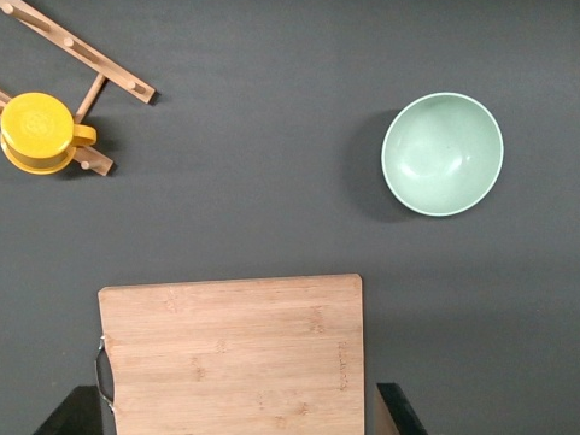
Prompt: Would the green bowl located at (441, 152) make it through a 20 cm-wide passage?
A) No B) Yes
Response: B

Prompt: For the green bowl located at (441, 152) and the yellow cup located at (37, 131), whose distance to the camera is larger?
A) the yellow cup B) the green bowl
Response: B

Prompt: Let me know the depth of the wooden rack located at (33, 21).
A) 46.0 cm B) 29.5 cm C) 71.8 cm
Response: A

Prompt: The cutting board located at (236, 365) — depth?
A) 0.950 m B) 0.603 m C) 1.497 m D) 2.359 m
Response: B

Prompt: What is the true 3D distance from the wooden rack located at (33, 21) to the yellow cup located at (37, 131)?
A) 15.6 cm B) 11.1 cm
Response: B

